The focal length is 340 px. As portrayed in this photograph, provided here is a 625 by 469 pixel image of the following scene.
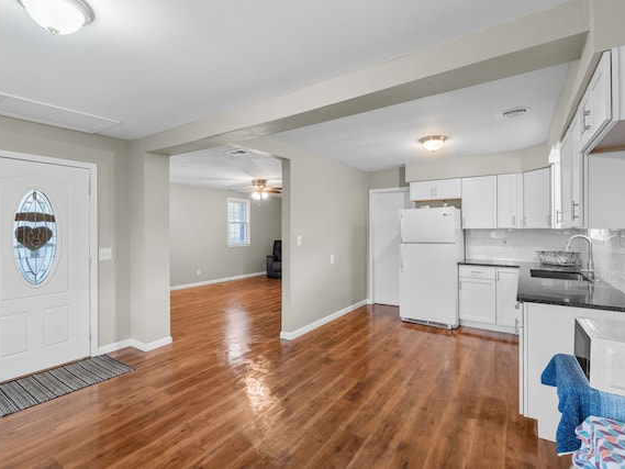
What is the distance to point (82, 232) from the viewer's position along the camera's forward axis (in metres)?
3.47

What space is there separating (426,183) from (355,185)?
112 centimetres

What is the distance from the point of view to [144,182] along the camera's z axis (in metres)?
3.72

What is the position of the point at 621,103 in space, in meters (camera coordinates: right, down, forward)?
(1.20, -0.51, 1.35)

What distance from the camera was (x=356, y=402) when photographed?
8.74 feet

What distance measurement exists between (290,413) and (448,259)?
9.99 ft

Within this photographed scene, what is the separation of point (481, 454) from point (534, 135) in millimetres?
3289

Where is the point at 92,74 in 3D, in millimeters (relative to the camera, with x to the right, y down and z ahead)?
(-1462, -1067, 2214)

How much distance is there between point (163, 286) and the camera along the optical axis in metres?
3.92

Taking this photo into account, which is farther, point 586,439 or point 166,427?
point 166,427

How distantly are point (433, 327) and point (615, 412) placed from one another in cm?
358

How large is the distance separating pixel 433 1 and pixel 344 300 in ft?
14.1

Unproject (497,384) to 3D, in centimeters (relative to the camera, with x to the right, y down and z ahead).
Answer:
(160, 130, 297)

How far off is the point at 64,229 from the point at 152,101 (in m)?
1.69

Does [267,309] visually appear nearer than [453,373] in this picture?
No

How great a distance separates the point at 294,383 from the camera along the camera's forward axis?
2975mm

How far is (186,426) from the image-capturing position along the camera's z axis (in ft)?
7.59

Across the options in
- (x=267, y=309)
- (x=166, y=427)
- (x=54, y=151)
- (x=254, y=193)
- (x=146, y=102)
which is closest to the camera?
(x=166, y=427)

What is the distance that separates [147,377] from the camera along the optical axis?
3.08 meters

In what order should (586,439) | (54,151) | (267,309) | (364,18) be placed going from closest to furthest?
(586,439)
(364,18)
(54,151)
(267,309)

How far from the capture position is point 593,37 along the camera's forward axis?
1440 mm

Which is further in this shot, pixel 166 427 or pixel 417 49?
pixel 166 427

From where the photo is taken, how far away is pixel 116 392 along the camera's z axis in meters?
2.79
